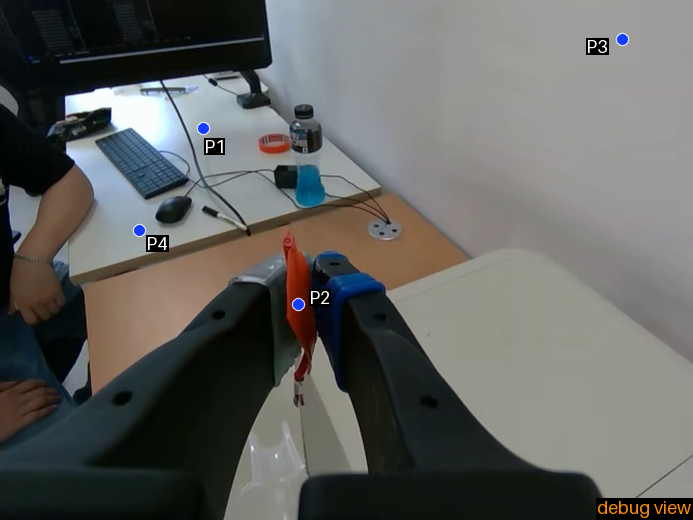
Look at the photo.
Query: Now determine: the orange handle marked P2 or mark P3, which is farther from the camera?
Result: Mark P3
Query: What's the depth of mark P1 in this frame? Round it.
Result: 1.29 meters
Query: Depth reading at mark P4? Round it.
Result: 0.90 meters
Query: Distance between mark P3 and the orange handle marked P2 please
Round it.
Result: 0.57 meters
